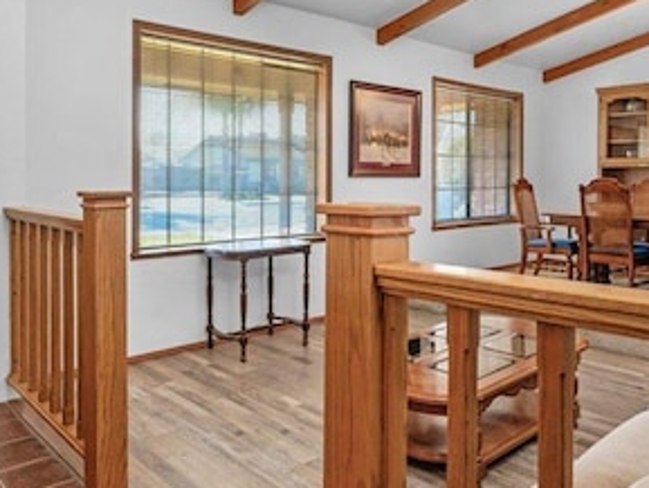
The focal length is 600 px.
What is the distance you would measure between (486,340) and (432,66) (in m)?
3.44

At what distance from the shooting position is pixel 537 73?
7415 mm

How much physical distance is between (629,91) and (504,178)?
1536mm

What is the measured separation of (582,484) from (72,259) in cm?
172

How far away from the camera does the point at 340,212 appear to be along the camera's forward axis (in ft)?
3.73

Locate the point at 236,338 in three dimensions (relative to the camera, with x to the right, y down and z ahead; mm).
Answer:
(-602, 607, 3984)

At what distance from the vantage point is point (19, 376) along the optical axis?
8.84 feet

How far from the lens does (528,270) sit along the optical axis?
20.3 ft

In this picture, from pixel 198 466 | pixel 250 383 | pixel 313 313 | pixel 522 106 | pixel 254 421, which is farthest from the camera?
pixel 522 106

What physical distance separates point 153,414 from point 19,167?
136 cm

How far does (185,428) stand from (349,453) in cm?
177

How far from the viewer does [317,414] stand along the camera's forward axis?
118 inches

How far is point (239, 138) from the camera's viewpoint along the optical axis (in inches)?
166

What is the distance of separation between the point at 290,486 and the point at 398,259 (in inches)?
58.5

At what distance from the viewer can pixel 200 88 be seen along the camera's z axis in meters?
3.94

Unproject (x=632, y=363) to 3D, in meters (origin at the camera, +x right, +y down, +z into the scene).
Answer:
(1.83, 0.70, 4.08)

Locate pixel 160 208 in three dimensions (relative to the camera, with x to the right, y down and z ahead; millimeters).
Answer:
(-1085, -240, 3792)

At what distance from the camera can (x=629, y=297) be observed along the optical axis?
86 cm

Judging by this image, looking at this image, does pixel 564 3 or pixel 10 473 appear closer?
pixel 10 473

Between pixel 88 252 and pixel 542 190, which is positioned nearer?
pixel 88 252

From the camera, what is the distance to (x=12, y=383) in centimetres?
269

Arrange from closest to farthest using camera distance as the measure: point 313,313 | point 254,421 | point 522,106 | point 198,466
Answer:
point 198,466, point 254,421, point 313,313, point 522,106
